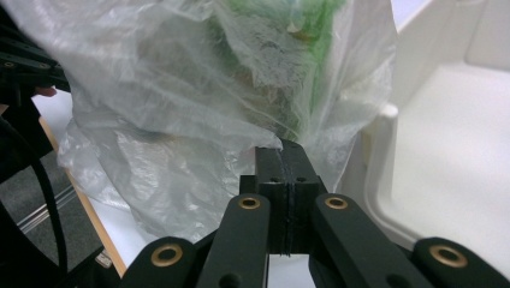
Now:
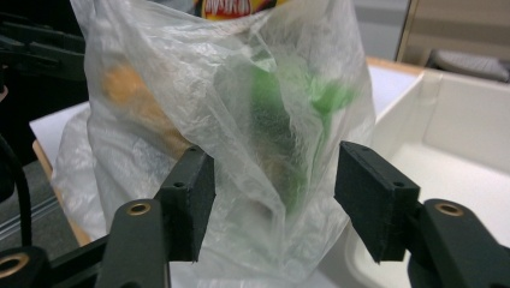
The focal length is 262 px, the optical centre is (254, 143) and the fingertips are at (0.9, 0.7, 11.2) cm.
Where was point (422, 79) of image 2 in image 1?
out of view
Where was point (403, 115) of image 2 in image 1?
[438, 26]
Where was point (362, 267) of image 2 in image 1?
[387, 210]
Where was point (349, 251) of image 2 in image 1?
[369, 192]
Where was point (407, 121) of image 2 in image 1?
[443, 35]
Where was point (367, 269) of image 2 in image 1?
[393, 212]
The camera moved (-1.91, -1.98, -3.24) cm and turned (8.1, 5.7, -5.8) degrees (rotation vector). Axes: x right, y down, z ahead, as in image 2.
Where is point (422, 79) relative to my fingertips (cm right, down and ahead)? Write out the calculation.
In image 1: out of view, so can't triangulate
Estimated depth ≈ 26.0 cm
Right of the camera ≈ 16.9 cm
Down from the camera ≈ -6.4 cm
Offset = (right, down, depth) − fingertips = (16.9, -6.4, 26.0) − (0.9, 0.7, 11.2) = (16.0, -7.1, 14.8) cm
Between the fingers? no
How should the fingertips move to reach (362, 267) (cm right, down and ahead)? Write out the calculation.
In image 1: (387, 210)
Lens distortion: small
Corrected for the turn = (387, 210) rotated by (-8.1, -5.7, 5.8) degrees = (352, 259)
Shift in x = 352 − 362 = -10 px
Pixels from centre = 352 − 254 = 98 px
Depth = (focal length × move right − pixels from centre × move ahead) ÷ shift = (262 × (-1.91) − 98 × (-3.24)) ÷ (-10) = (-500.42 − (-317.52)) ÷ (-10) = -182.9 ÷ (-10) = 18.3 cm
Right of the camera = (x − centre x) × depth ÷ focal length = (362 − 254) × 18.3 ÷ 262 = 7.5 cm
Down from the camera = (y − centre y) × depth ÷ focal length = (267 − 143) × 18.3 ÷ 262 = 8.7 cm
Offset = (right, down, depth) − fingertips = (7.5, 8.7, 18.3) − (0.9, 0.7, 11.2) = (6.6, 8.0, 7.1) cm
Between the fingers? no
